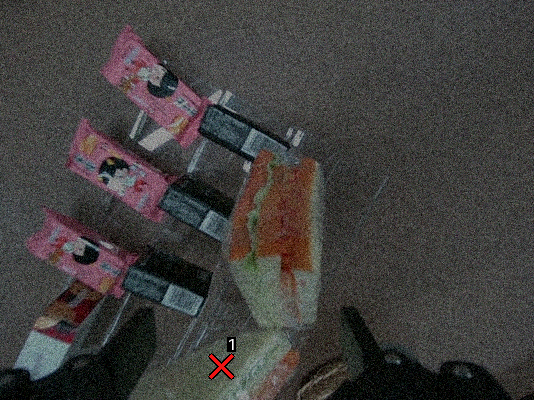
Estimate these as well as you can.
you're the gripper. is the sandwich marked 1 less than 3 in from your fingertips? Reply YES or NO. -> NO
